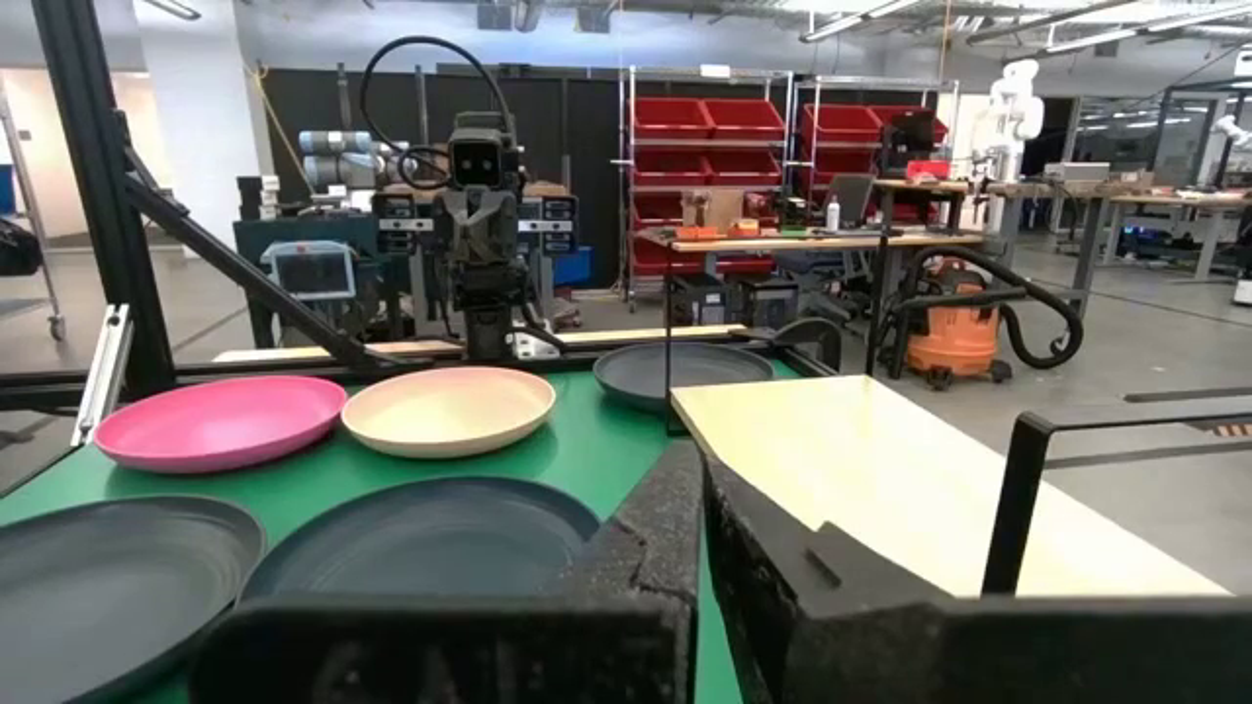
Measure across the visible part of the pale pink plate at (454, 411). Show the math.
True span: about 18.2 cm
Opposite edges: (345, 423), (553, 402)
Span in the image = sqrt((553 - 345)^2 + (423 - 402)^2) = 209 px
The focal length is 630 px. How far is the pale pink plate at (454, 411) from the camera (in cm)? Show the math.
Depth = focal length * true span / span in the image = 630 * 18.2 / 209 = 54.9 cm
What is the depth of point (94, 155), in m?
0.58
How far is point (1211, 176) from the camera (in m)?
4.81
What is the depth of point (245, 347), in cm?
321.5
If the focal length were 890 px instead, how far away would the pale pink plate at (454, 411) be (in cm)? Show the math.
Depth = focal length * true span / span in the image = 890 * 18.2 / 209 = 77.5 cm
